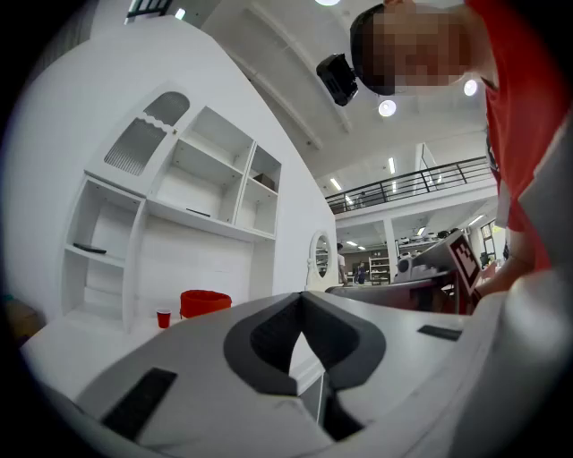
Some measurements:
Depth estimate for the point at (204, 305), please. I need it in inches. around 13.5 in
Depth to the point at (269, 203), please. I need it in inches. around 35.8 in
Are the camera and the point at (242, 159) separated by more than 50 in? no
